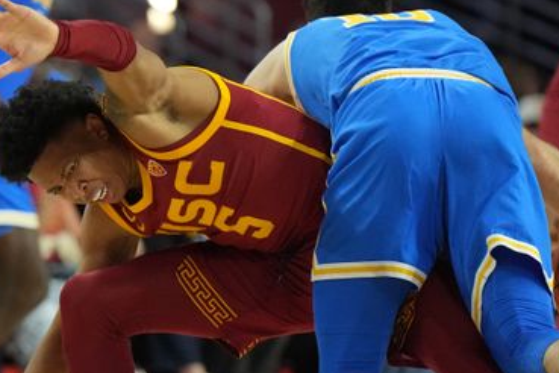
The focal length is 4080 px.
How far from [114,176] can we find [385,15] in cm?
114

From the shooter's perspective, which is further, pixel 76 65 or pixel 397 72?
pixel 76 65

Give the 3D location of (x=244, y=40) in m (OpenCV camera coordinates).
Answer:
(-0.25, -1.04, 29.06)

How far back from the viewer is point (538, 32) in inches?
1151

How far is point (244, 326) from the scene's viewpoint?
9786 millimetres

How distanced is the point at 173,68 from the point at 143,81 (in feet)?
1.30

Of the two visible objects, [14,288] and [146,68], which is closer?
[146,68]

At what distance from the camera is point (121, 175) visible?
9.06 meters

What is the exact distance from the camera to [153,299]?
9.51 m

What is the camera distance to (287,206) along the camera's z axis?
9.38 metres

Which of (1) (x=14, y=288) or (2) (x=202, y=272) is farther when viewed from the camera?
(1) (x=14, y=288)

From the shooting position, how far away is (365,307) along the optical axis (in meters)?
8.95

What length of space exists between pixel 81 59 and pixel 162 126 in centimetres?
56

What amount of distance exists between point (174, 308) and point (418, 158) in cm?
86

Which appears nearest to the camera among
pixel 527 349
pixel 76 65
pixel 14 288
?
pixel 527 349

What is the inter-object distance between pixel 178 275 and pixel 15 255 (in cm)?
482

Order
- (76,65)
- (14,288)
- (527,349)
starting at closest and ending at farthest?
(527,349) < (14,288) < (76,65)

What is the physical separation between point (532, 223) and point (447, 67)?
0.48m

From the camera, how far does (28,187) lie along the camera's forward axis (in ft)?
56.9

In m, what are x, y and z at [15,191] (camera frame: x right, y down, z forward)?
(-0.93, 0.02, 14.47)

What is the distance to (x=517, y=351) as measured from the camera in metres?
8.69

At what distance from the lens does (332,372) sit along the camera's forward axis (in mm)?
9041

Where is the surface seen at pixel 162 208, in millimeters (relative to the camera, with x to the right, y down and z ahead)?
(-262, 49, 9153)
